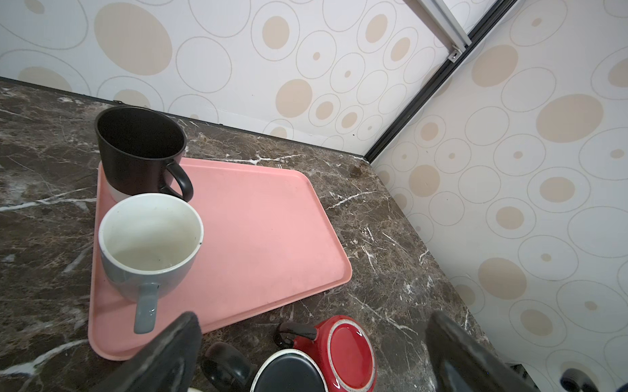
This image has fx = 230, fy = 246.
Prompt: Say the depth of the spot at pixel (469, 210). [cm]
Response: 68.9

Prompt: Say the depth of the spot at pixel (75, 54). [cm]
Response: 36.0

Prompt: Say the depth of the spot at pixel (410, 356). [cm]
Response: 41.8

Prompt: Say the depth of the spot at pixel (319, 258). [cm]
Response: 43.5

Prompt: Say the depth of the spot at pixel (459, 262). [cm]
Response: 70.9

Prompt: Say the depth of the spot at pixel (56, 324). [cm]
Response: 21.1

